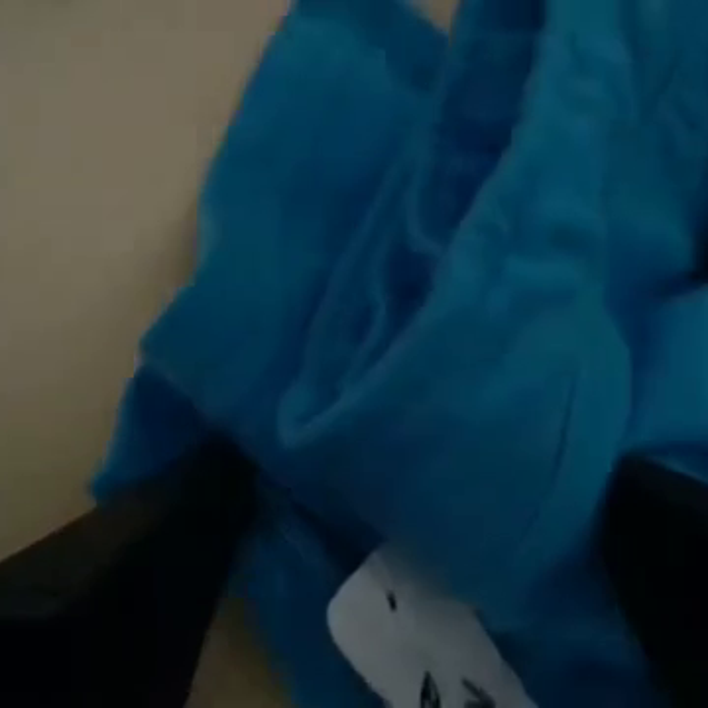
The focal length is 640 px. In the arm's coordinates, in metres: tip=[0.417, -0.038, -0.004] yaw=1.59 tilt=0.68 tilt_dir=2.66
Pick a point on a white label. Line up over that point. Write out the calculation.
White label: at (404, 630)
Where the gripper would land: (418, 471)
Gap right in the picture ≈ -0.006 m
Gap up in the picture ≈ -0.024 m
Picture right, in the arm's axes = (cos(yaw), sin(yaw)) = (cos(1.59), sin(1.59)) = (-0.019, 1.000)
Picture up, in the arm's axes = (-sin(yaw), cos(yaw)) = (-1.000, -0.019)
Move = gap right × picture right + gap up × picture up = -0.006 × (-0.019, 1.000) + (-0.024) × (-1.000, -0.019) = (0.024, -0.006) m
Goal = tip + move = (0.417, -0.038) + (0.024, -0.006) = (0.441, -0.044) m
Length of the move = √(0.024² + (-0.006)²) = 0.025 m
Lined up before moving (within 0.02 m)? 0.025 ≥ 0.02, so no
